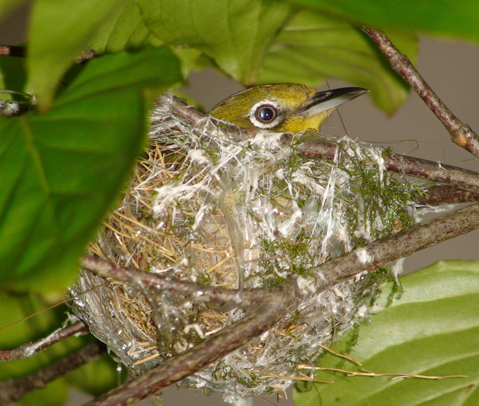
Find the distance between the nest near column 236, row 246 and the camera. 0.110 metres
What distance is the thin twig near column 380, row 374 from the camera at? 0.119 metres
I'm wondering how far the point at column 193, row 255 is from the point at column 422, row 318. 0.044 metres
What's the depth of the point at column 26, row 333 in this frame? 0.132 metres
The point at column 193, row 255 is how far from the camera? 0.111 metres
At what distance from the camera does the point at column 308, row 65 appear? 0.130 metres
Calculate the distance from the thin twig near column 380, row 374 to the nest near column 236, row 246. 0.037 metres
